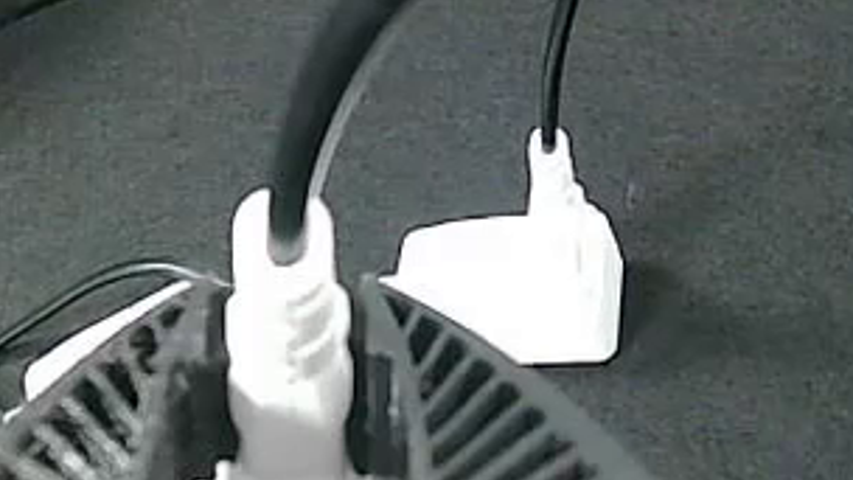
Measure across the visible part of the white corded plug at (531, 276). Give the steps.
Real size ≈ 4.0 cm
Edge pixels: (484, 217), (600, 361)
Size in pixels = √((600 − 484)² + (361 − 217)²) = 185 px
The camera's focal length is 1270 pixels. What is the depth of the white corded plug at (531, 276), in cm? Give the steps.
Distance from the camera = focal length × real size ÷ size in pixels = 1270 × 4.0 ÷ 185 = 27.5 cm
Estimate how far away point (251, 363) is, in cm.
12.7
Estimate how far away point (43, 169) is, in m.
0.40
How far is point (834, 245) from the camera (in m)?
0.27
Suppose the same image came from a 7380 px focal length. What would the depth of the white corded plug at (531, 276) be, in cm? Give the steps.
Distance from the camera = focal length × real size ÷ size in pixels = 7380 × 4.0 ÷ 185 = 159.6 cm
